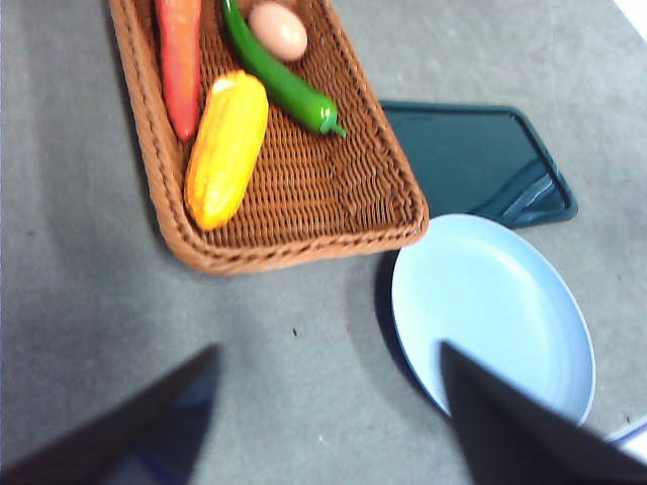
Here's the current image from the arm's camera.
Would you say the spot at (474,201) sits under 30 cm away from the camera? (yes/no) No.
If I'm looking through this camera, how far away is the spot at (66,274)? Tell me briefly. 29.2 cm or so.
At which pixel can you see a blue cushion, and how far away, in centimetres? I can't tell, because I don't see any blue cushion.
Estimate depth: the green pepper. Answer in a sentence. The green pepper sits about 39.9 cm away.
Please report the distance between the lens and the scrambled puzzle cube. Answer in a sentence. I can't spot any scrambled puzzle cube.
